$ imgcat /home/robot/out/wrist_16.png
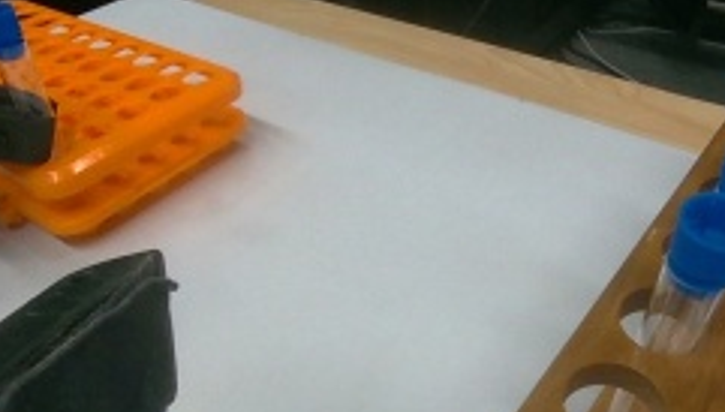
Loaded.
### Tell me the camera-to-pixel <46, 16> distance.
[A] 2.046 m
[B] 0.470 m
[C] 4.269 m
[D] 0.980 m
B

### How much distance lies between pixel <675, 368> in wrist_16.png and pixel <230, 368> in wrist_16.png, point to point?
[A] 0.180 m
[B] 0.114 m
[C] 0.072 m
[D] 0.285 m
A

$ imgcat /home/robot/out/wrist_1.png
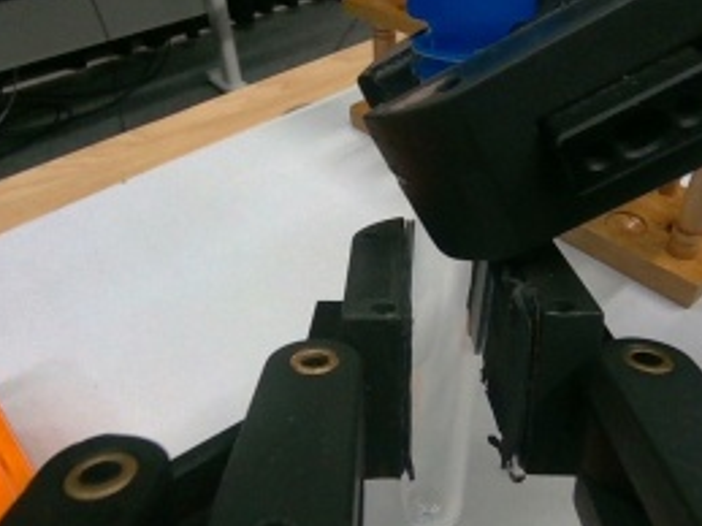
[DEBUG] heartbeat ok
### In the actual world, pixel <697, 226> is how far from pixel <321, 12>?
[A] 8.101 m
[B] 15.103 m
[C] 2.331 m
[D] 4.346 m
C

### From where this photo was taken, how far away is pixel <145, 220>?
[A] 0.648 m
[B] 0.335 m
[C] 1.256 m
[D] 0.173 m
B

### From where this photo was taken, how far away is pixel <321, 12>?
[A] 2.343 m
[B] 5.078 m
A

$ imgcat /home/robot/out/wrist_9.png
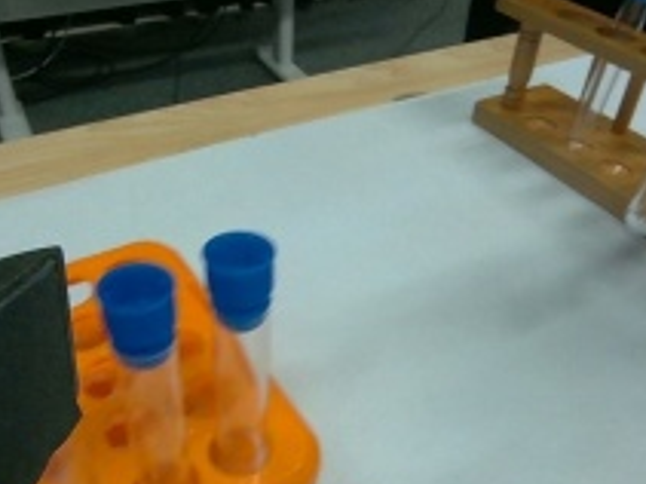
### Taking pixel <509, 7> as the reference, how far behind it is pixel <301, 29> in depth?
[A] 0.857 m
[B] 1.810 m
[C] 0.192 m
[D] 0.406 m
B

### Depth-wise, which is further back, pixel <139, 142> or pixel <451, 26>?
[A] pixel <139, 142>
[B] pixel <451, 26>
B

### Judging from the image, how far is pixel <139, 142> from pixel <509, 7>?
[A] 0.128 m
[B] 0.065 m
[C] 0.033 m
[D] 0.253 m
D

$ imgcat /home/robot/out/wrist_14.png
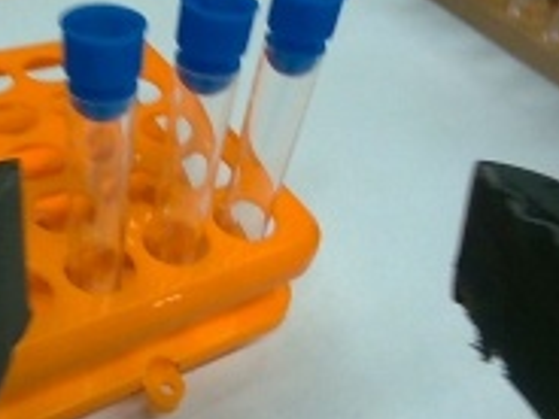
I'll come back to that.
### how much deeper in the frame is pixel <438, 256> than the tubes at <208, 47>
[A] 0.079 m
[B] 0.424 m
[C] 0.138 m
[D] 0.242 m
C

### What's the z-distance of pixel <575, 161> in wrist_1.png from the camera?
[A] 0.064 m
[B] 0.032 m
A

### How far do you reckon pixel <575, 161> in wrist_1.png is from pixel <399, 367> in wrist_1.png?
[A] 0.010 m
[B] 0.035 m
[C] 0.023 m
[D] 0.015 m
B

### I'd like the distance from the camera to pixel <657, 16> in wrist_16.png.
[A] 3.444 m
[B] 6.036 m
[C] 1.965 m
C

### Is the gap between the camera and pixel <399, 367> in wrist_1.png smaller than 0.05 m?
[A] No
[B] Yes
A

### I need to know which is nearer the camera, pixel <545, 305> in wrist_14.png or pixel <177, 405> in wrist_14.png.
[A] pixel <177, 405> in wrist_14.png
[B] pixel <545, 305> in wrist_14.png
B

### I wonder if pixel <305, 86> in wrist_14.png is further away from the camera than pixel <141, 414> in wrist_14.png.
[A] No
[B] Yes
A

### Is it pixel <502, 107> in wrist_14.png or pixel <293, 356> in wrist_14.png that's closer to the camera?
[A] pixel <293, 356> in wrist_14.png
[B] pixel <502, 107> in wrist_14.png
A

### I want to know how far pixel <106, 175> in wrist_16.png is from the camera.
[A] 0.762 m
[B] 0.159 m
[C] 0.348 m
C

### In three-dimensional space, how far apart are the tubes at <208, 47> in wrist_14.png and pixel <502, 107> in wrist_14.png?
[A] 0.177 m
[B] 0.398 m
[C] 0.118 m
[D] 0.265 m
D

